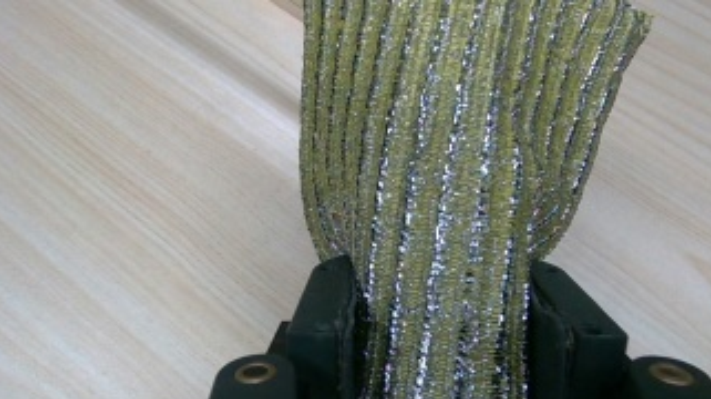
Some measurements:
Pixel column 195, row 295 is 0.0 centimetres above the table.
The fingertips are 6.4 centimetres off the table.
